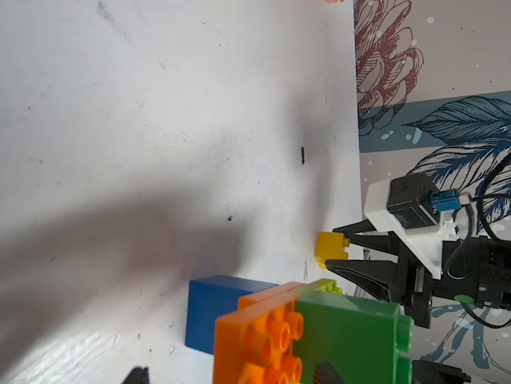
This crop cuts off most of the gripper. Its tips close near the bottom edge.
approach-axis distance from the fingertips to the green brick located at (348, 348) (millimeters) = 19
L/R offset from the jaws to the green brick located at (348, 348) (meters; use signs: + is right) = +0.045
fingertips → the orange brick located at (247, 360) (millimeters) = 7
